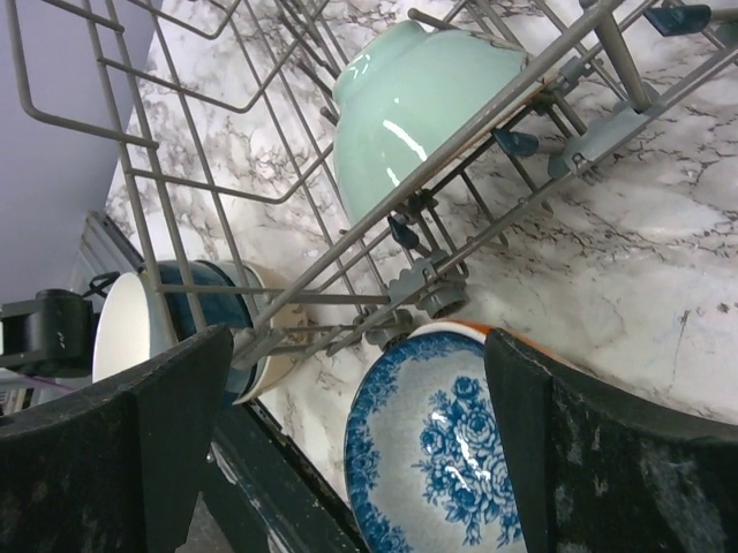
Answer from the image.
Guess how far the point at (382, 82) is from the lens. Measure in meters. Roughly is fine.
0.19 meters.
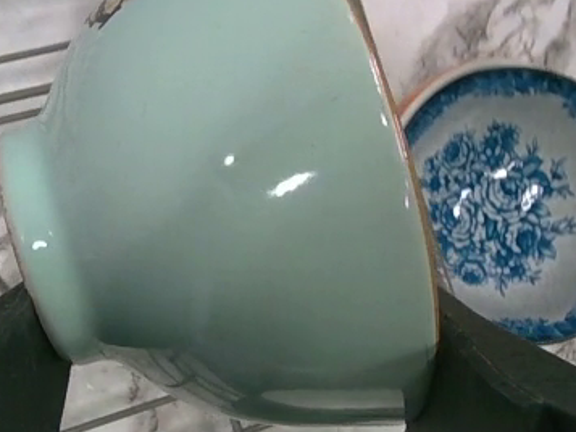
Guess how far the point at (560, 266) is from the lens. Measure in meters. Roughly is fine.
0.31 meters.
